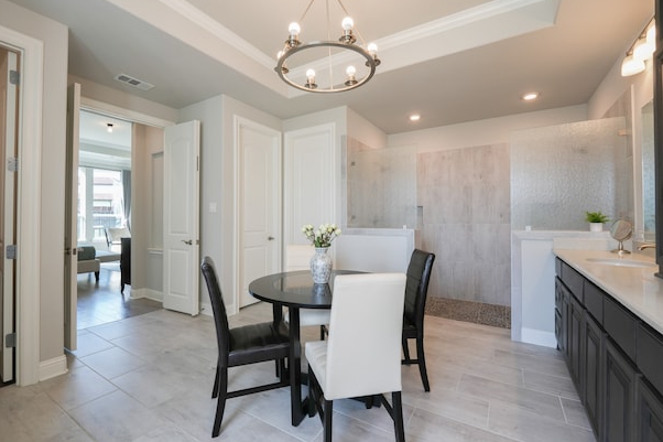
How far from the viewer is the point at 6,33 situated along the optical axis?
1.96m

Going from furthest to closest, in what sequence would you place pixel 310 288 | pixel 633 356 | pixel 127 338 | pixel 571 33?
1. pixel 127 338
2. pixel 571 33
3. pixel 310 288
4. pixel 633 356

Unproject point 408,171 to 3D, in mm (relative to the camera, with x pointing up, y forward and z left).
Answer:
(627, 3777, -959)

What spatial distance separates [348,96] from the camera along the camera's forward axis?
3709 millimetres

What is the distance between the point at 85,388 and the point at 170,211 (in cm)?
230

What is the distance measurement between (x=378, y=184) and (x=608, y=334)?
9.51 feet

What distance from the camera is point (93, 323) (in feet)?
10.7

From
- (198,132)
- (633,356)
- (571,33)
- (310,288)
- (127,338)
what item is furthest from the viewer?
(198,132)

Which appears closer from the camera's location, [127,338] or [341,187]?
[127,338]

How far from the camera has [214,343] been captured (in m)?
2.82

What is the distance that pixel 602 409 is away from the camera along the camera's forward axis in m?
1.38

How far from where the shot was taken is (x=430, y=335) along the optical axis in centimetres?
307

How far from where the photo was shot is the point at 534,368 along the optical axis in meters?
2.41

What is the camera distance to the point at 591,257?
88.8 inches

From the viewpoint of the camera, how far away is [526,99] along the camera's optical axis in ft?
12.6

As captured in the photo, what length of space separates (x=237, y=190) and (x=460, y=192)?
3268mm

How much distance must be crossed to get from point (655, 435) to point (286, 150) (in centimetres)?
430

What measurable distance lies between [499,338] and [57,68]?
4467 millimetres

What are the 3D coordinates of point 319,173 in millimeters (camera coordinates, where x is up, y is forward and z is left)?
(676, 4226, 172)

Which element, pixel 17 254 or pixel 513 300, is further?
pixel 513 300

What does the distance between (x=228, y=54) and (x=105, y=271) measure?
19.5ft

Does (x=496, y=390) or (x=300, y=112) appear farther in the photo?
(x=300, y=112)

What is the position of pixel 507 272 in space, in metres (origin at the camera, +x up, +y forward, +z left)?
(-0.73, 4.29, -2.48)
